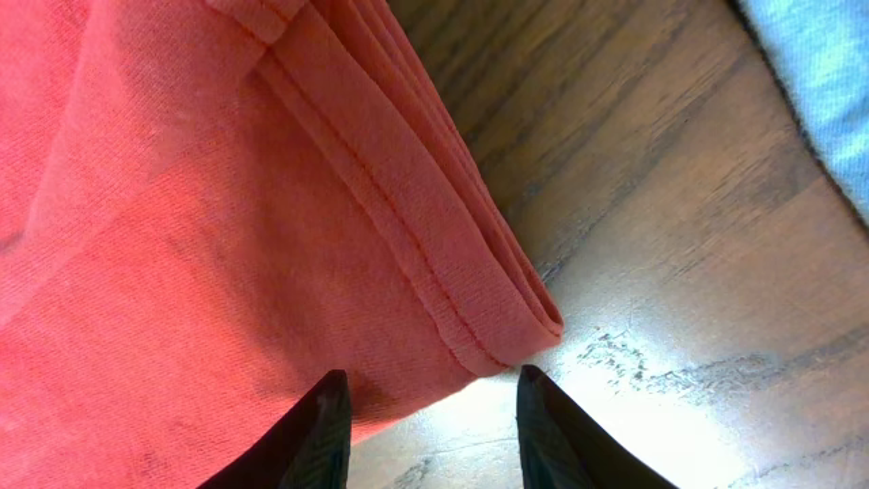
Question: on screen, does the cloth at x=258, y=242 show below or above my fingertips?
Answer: above

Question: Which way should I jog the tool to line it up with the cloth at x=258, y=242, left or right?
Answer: left

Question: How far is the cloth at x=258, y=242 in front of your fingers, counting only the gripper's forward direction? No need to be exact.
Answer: 2 cm

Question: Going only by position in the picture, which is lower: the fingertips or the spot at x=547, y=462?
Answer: the spot at x=547, y=462

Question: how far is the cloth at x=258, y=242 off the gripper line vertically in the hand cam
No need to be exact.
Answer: 3 cm up

